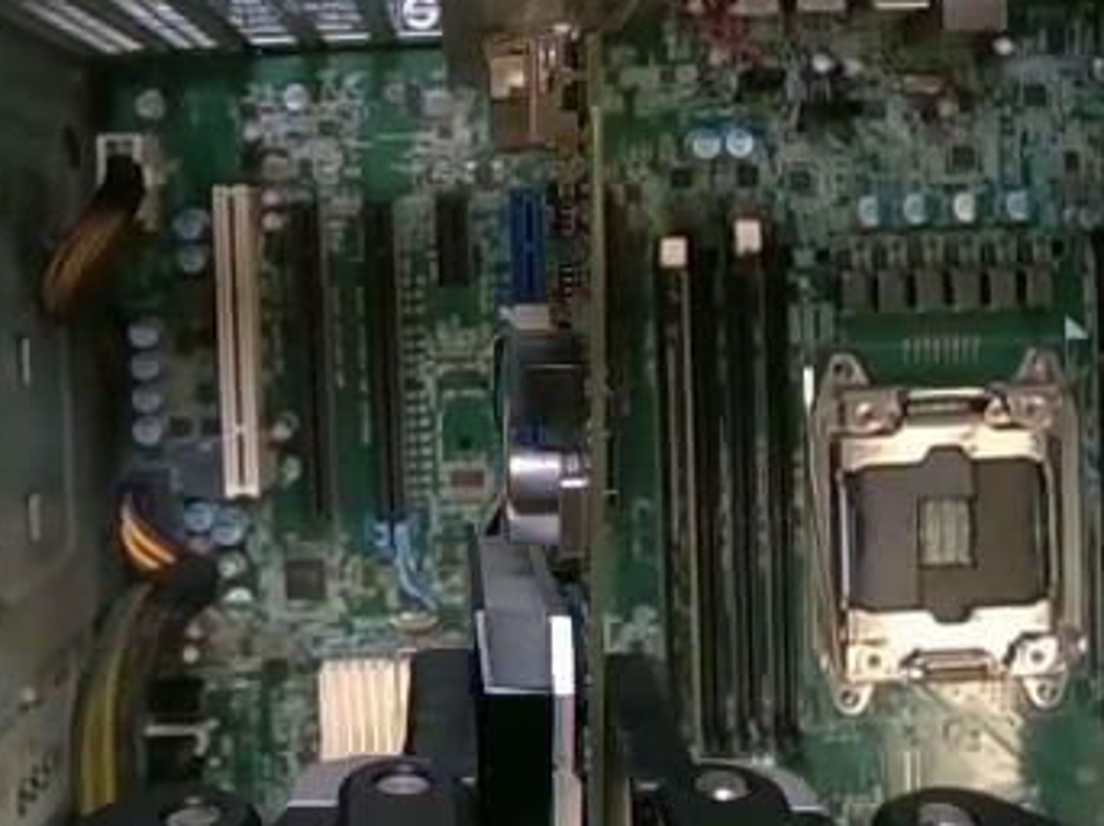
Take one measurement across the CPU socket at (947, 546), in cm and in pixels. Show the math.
Real span: about 8.2 cm
Edge pixels: (942, 388), (952, 678)
Span in pixels = sqrt((952 - 942)^2 + (678 - 388)^2) = 290 px
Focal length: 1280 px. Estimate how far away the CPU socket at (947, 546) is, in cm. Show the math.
Depth = focal length * real span / span in pixels = 1280 * 8.2 / 290 = 36.2 cm
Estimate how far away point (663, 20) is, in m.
0.355
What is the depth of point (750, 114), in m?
0.357
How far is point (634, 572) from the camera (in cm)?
36.4
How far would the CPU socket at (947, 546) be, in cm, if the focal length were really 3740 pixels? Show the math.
Depth = focal length * real span / span in pixels = 3740 * 8.2 / 290 = 105.8 cm
